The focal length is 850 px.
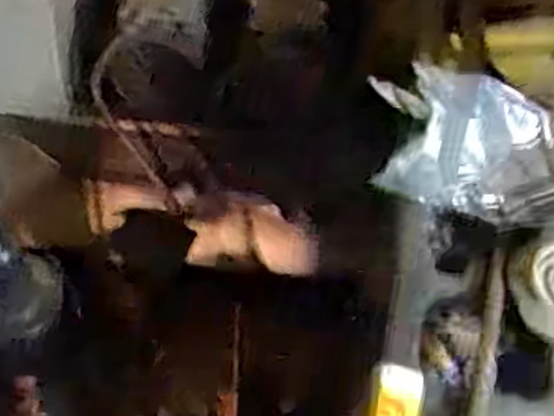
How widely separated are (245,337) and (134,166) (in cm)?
34.1

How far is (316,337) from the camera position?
141.1 cm

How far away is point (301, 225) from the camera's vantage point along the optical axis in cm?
137.8

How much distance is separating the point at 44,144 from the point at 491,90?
2.615 feet

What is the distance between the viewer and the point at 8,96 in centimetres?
125.1

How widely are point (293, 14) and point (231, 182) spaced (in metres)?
0.284

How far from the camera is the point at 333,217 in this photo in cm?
137.4

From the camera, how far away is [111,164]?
1306mm

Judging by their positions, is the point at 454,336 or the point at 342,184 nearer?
the point at 454,336

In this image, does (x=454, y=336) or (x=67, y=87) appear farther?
(x=67, y=87)

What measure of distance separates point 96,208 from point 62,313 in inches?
7.10

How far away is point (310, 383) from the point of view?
1408mm

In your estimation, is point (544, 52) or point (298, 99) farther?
point (298, 99)

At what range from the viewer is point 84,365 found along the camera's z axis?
1322mm

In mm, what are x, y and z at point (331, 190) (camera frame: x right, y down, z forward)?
(86, -28, 1354)

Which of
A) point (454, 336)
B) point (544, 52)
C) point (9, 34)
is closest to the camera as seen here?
point (454, 336)

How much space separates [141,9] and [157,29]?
0.148ft

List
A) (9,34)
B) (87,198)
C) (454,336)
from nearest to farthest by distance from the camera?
(454,336), (9,34), (87,198)

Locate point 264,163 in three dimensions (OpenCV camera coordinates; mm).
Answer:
(-19, -71, 1345)

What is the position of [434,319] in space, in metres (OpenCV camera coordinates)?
(0.119, 0.084, 0.650)

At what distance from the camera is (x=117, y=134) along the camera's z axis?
1.286 meters

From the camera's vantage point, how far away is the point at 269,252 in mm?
1397

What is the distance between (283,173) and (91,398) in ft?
1.525
